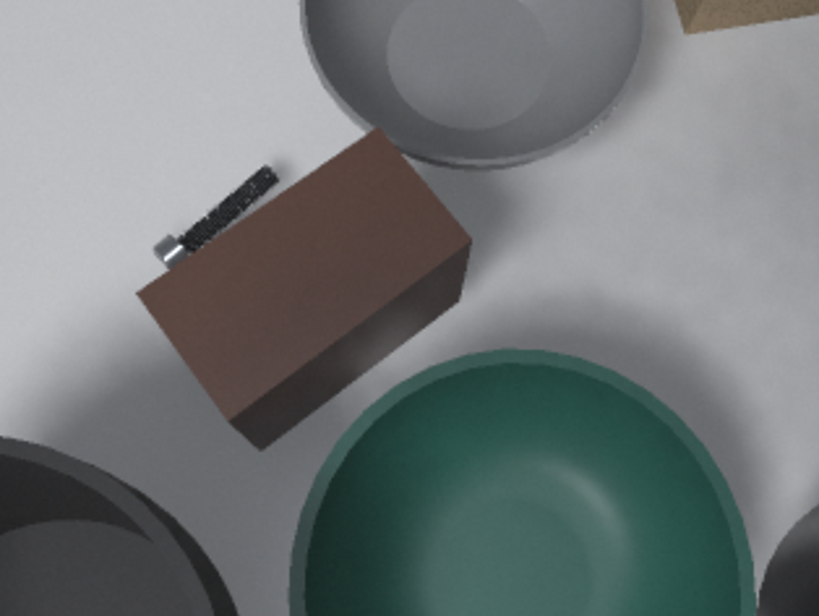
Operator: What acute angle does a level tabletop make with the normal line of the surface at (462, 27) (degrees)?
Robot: 90
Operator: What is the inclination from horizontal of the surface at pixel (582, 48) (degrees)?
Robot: 41
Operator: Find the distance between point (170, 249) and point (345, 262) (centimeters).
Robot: 5.8
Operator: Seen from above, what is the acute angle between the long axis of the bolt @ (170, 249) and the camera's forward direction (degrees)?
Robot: 45
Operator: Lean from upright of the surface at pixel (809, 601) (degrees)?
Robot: 0
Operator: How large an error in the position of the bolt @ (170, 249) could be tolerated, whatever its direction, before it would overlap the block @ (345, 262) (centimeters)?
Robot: 1.3
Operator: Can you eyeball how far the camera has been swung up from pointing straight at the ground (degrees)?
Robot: 15
